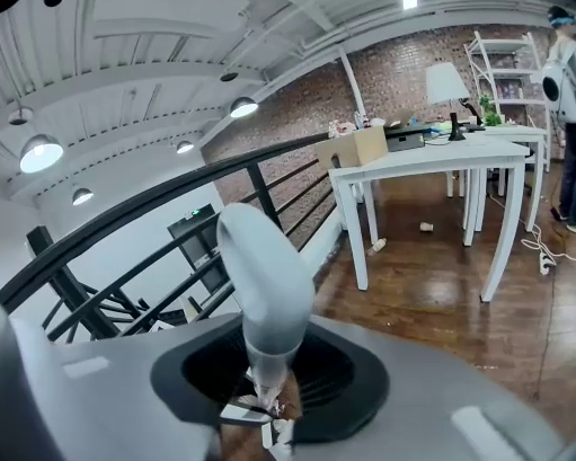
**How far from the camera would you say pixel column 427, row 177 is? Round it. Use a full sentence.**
From where the picture was taken, pixel column 427, row 177 is about 7 feet away.

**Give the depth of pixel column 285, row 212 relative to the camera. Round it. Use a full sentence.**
Measured from the camera, pixel column 285, row 212 is 17 feet away.

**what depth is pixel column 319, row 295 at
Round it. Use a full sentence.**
Relative to the camera, pixel column 319, row 295 sits at a depth of 4 feet.

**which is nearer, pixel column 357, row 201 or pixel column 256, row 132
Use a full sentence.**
In the comparison between pixel column 357, row 201 and pixel column 256, row 132, the closer to the camera is pixel column 357, row 201.

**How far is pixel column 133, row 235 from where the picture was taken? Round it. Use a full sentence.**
The estimated depth of pixel column 133, row 235 from the camera is 13 feet.

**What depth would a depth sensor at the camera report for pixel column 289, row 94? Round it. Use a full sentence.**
The z-distance from the camera to pixel column 289, row 94 is 10 feet.

